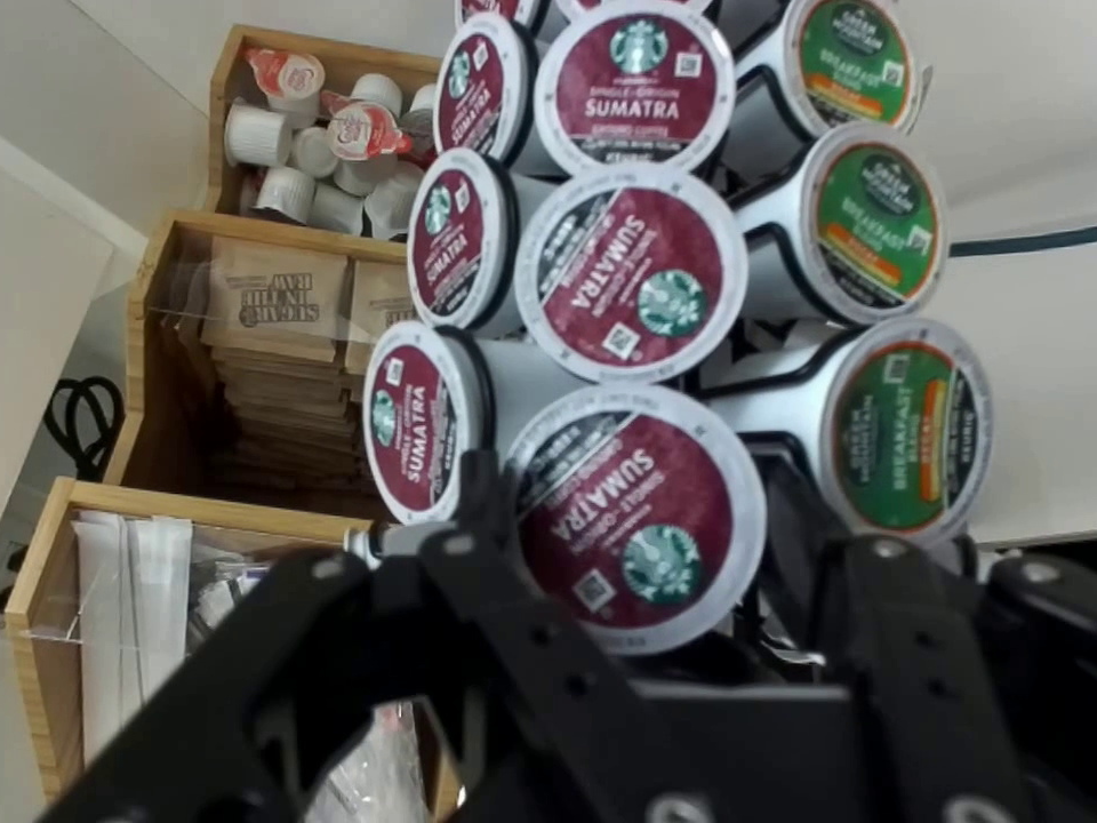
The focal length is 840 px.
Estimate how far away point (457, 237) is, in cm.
19.0
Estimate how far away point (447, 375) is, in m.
0.173
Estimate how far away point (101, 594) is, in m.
0.334
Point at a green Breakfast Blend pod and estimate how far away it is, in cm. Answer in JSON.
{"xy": [870, 401], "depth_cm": 16.0}
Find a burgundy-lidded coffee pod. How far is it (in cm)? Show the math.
Pixel: (637, 76)
Endpoints: (534, 89), (734, 82)
Apparent span = sqrt((734 - 534)**2 + (89 - 82)**2) = 200 px
True span ~ 3.9 cm
Depth = focal length * true span / apparent span = 840 * 3.9 / 200 = 16.4 cm
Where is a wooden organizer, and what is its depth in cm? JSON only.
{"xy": [347, 58], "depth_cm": 45.4}
